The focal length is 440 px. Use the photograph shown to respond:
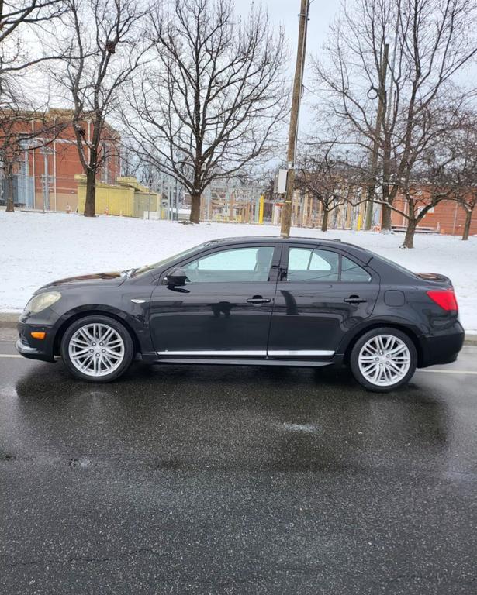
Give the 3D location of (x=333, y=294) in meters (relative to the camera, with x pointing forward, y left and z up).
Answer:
(4.54, -0.98, 0.04)

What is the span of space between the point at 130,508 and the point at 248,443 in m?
1.13

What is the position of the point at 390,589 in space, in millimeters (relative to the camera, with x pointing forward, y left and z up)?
(2039, -710, -1367)

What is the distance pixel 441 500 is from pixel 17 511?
2555mm

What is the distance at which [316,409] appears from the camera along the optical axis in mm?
4125

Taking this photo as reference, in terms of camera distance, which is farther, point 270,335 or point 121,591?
point 270,335

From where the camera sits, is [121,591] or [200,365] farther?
[200,365]

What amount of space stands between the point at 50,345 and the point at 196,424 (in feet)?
6.17

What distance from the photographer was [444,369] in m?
5.54

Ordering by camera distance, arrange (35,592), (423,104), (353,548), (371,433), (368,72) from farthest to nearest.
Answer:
(368,72) → (423,104) → (371,433) → (353,548) → (35,592)

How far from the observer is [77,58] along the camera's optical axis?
17.5 meters

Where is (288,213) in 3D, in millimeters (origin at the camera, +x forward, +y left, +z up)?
(10570, -1220, 2037)

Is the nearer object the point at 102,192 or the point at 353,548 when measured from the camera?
the point at 353,548

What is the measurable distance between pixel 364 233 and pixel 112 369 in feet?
82.0

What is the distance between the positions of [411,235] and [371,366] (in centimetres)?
1656

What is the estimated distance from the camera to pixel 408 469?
10.2ft

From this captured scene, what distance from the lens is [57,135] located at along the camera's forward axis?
16281mm

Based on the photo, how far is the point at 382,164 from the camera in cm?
1722

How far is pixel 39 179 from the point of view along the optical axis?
43.5 metres

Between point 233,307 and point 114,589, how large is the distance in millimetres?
2824

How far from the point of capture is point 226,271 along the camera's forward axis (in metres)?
4.85

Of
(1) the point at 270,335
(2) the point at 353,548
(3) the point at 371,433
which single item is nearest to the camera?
(2) the point at 353,548

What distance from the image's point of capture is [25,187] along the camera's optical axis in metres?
42.5
